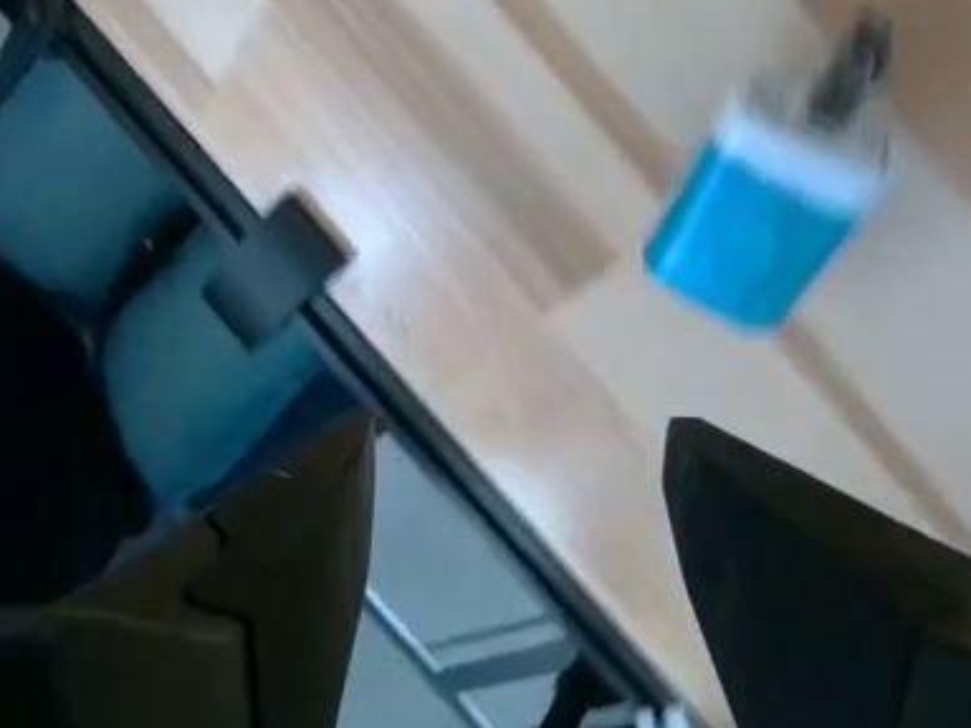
Guess the length of the small blue block. In m, please. about 0.056 m
Determine the physical width of the small blue block. In m, please. about 0.029 m
